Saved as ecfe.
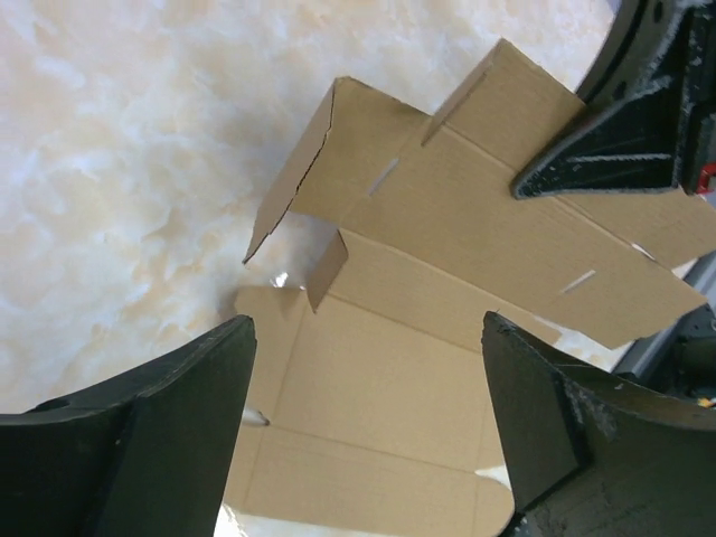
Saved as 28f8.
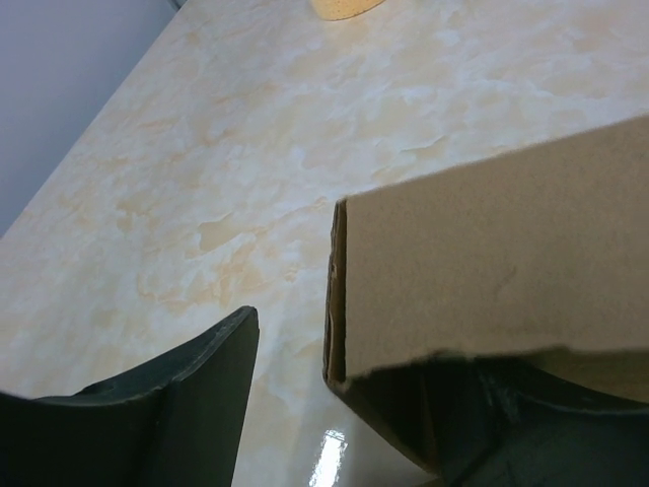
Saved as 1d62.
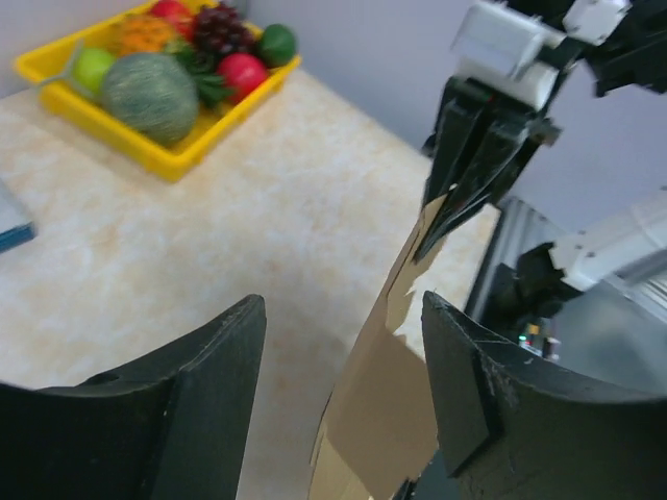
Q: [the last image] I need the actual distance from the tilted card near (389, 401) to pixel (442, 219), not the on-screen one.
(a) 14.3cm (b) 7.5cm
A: (a) 14.3cm
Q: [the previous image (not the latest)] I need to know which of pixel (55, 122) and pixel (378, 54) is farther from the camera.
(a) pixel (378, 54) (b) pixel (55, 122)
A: (b) pixel (55, 122)
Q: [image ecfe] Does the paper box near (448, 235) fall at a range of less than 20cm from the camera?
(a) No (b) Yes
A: (a) No
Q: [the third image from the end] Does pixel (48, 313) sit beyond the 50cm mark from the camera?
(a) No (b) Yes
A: (a) No
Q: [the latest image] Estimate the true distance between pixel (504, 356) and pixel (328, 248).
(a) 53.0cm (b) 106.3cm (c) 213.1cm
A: (a) 53.0cm
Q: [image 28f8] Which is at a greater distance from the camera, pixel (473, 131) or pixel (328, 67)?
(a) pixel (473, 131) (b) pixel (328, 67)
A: (b) pixel (328, 67)
